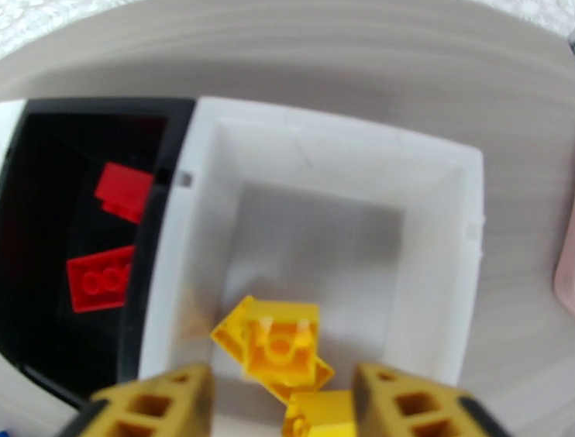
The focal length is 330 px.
Hey, which is nearer the camera, the surface at x=521, y=318 or the surface at x=470, y=52?
The surface at x=521, y=318, I think.
how far away is the surface at x=98, y=270 from the camera in this shot
Somewhere near 16.4 cm.
Who's closer to the camera, the surface at x=417, y=345 or the surface at x=238, y=70?
The closer one is the surface at x=417, y=345.
